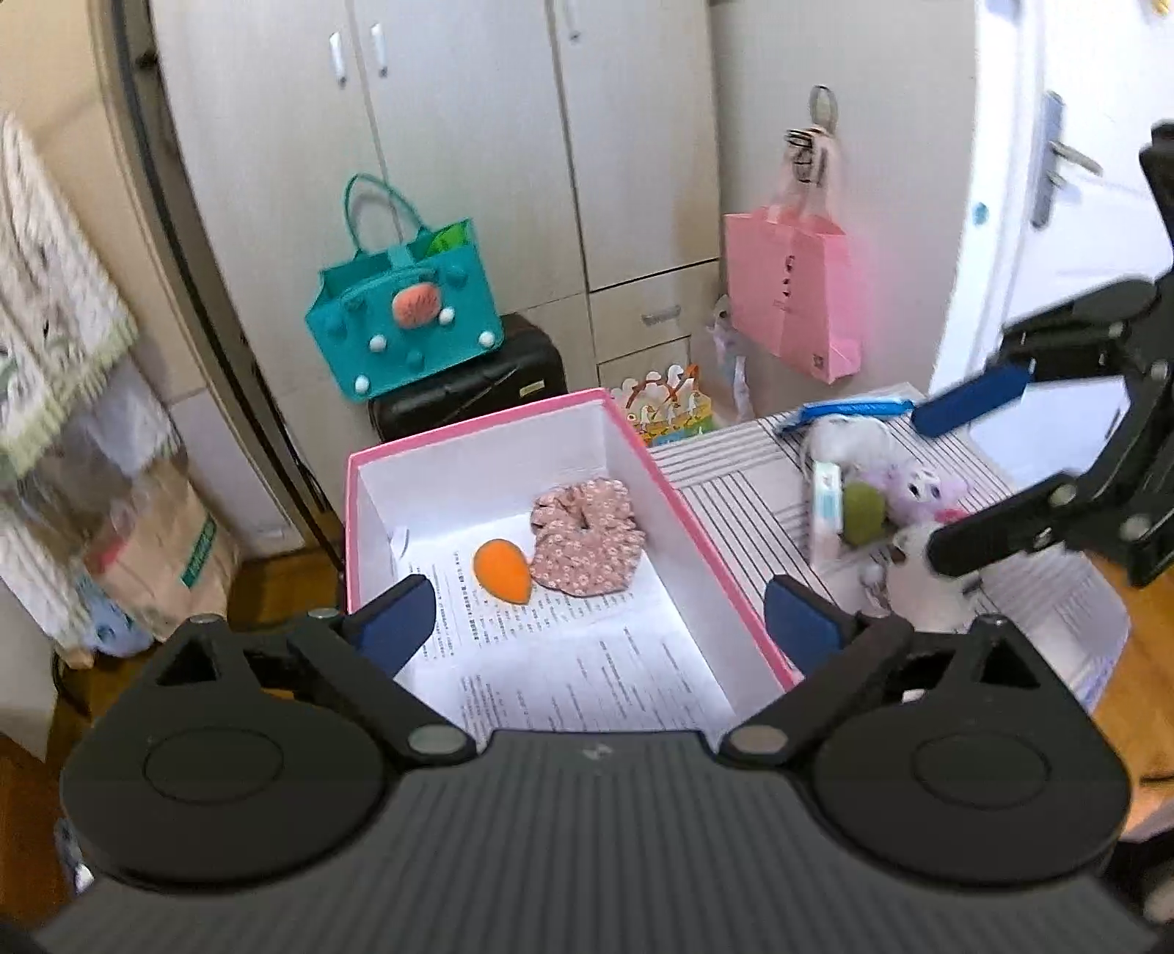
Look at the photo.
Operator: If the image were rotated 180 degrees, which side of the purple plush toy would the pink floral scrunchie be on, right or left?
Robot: right
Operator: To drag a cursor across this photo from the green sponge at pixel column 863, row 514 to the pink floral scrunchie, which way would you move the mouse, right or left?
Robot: left
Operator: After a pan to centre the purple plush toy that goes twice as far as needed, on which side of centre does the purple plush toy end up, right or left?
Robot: left
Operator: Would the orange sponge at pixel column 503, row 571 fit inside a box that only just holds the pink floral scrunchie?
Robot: yes
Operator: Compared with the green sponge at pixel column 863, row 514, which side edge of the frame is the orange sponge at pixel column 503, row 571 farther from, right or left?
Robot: right
